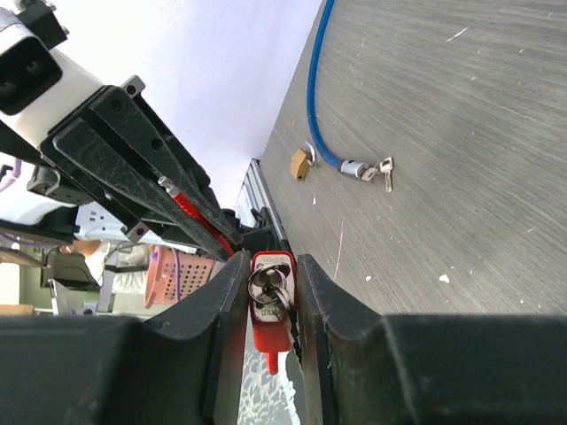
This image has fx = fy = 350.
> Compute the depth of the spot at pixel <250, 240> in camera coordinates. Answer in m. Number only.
0.660
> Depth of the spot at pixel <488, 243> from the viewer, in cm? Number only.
27.4
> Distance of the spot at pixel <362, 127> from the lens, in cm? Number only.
47.0
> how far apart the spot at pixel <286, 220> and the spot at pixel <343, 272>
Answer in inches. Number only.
8.6
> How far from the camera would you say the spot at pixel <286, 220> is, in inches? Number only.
25.5
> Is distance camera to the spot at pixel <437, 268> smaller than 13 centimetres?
no
